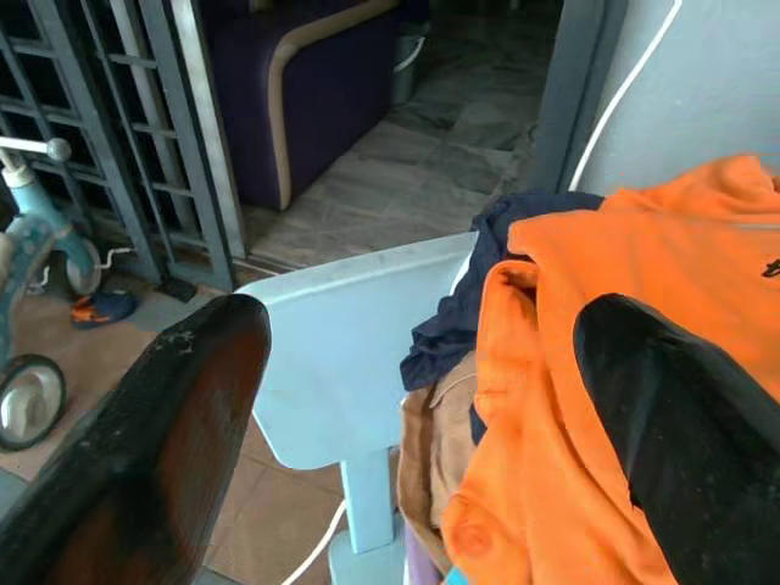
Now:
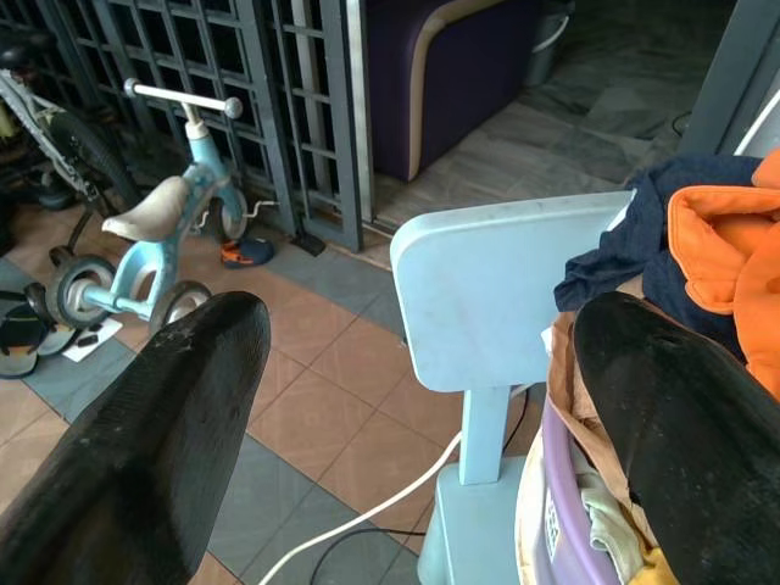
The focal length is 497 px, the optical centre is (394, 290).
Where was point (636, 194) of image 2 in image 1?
[478, 240]
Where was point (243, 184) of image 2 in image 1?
[92, 231]
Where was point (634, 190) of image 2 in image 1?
[477, 233]
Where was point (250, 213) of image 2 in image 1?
[103, 264]
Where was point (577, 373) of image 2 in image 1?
[432, 464]
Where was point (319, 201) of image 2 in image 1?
[183, 243]
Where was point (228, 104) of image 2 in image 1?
[51, 145]
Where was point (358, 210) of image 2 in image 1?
[226, 248]
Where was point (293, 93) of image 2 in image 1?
[133, 129]
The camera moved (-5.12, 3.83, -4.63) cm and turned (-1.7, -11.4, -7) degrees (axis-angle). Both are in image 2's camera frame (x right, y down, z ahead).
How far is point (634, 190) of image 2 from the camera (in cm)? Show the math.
Same point in image 1: (477, 233)
Lens distortion: small
Corrected for the turn = (477, 233) rotated by (1.7, 11.4, 7) degrees = (592, 232)
Disparity in x = 592 - 634 = -42 px
Pixels from centre = 592 - 394 = 198 px
Depth = (focal length × move right - pixels from centre × move ahead) / disparity = (497 × (-5.12) - 198 × (-4.63)) / (-42) = (-2544.64 - (-916.74)) / (-42) = -1627.9 / (-42) = 38.8 cm
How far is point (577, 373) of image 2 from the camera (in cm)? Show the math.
Same point in image 1: (432, 464)
Lens distortion: small
Corrected for the turn = (432, 464) rotated by (1.7, 11.4, 7) degrees = (512, 462)
Disparity in y = 462 - 373 = 89 px
Pixels from centre = 462 - 290 = 172 px
Depth = (focal length × move down - pixels from centre × move ahead) / disparity = (497 × 3.83 - 172 × (-4.63)) / 89 = (1903.51 - (-796.36)) / 89 = 2699.87 / 89 = 30.3 cm
